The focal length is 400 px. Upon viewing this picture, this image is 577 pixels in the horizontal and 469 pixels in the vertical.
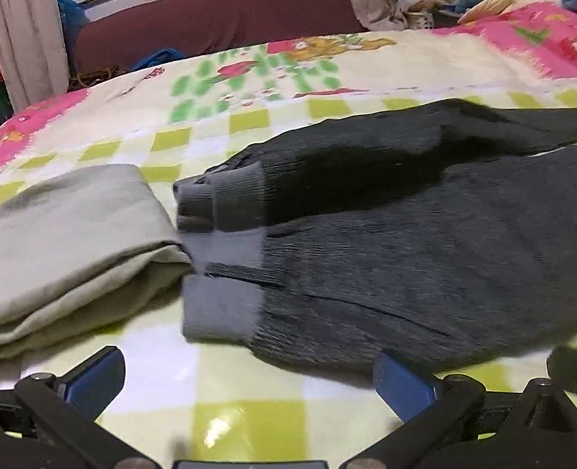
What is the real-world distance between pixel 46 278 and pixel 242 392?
0.16 m

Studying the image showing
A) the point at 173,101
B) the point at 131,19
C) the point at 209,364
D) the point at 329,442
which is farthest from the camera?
the point at 131,19

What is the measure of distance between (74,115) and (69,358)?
0.76 m

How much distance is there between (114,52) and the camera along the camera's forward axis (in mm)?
1816

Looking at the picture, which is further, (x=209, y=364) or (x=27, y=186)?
(x=27, y=186)

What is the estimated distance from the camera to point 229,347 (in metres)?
0.21

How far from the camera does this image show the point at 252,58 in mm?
929

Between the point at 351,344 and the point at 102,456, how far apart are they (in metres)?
0.15

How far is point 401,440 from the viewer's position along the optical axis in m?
0.07

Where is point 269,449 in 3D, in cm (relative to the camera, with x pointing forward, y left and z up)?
(16.1, 0.7, -9.7)

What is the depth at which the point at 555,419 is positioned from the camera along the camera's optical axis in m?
0.07

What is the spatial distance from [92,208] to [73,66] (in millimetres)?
2066

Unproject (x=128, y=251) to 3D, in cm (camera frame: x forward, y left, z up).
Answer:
(23.1, 9.8, -1.0)

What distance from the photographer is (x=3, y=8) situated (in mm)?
1542

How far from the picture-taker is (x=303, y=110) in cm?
52.5

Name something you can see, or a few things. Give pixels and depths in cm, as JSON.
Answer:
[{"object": "bed spread", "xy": [247, 422], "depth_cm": 17.4}, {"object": "maroon sofa", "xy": [215, 15], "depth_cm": 179.1}]

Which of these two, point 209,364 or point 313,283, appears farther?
point 313,283

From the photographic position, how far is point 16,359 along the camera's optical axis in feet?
0.71
